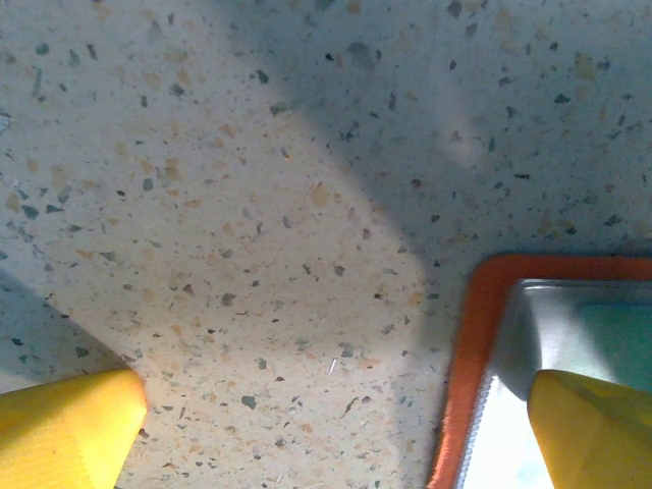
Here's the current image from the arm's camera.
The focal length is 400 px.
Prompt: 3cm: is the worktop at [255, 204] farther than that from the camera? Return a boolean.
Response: true

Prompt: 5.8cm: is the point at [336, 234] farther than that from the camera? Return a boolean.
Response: true

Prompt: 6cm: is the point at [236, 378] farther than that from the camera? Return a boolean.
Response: true

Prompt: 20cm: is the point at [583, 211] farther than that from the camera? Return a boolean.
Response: false

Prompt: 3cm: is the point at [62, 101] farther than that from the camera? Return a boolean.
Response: true

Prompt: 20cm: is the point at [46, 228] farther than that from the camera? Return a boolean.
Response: false

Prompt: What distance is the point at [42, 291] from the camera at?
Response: about 8.0cm

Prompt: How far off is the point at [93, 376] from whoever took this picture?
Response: about 8.2cm

